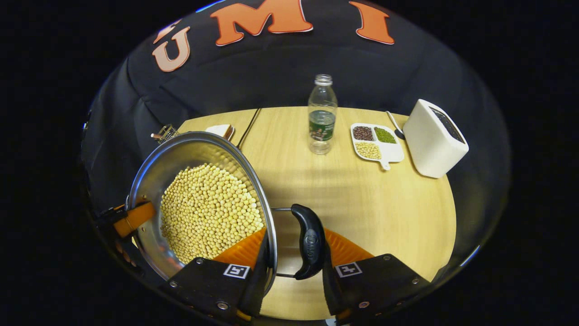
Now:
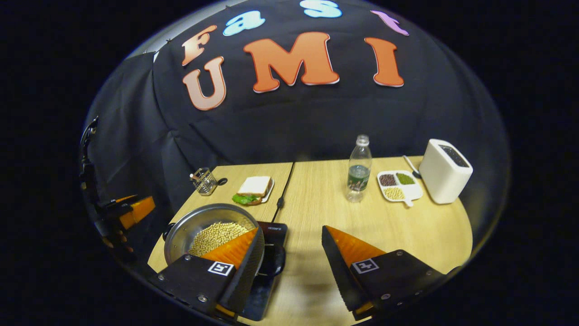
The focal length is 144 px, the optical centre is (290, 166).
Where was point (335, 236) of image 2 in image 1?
on the gripper
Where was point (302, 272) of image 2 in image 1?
hidden
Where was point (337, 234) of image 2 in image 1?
on the gripper
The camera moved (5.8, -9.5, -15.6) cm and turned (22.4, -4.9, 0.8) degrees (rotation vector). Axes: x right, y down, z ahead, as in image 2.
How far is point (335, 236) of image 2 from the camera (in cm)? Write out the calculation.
Same point in image 1: it moves with the camera, so can't triangulate
Estimated depth: about 10.6 cm
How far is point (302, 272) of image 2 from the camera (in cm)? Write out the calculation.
Same point in image 1: hidden, so can't triangulate
Estimated depth: about 21.3 cm
